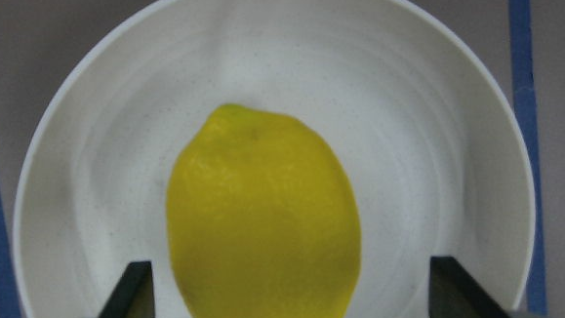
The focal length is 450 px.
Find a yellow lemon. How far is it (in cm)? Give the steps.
Pixel: (264, 236)
Edge pixels: (167, 221), (357, 221)
Apparent size = 357 − 167 = 190 px
Physical size ≈ 6.1 cm
Depth = focal length × physical size / apparent size = 450 × 6.1 / 190 = 14.4 cm
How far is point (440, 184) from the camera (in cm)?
19.7
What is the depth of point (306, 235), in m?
0.13
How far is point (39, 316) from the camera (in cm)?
16.7
